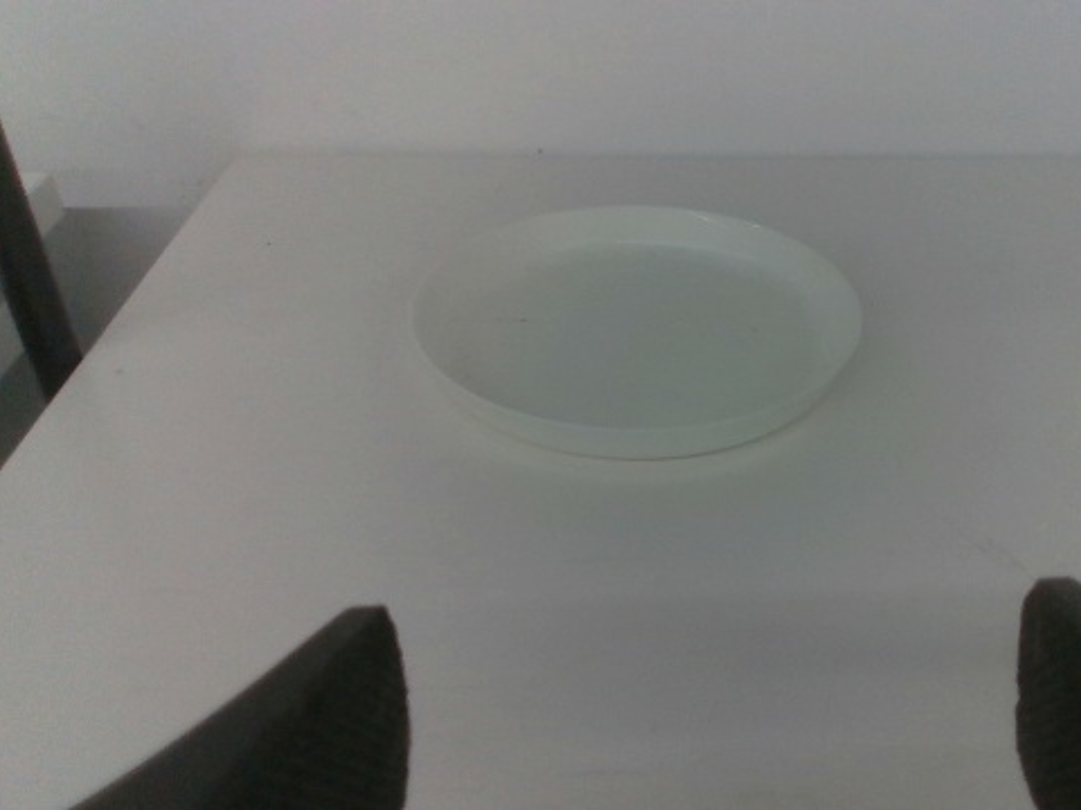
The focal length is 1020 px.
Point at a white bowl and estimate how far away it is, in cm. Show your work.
Pixel: (638, 327)
Opposite edges: (417, 333), (861, 333)
Size in pixels = 861 - 417 = 444 px
Physical size ~ 18.2 cm
Distance = focal length * physical size / size in pixels = 1020 * 18.2 / 444 = 41.8 cm
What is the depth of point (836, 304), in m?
0.444
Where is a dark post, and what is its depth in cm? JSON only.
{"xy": [14, 226], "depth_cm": 37.2}
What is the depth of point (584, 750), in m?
0.269
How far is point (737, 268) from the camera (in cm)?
48.6
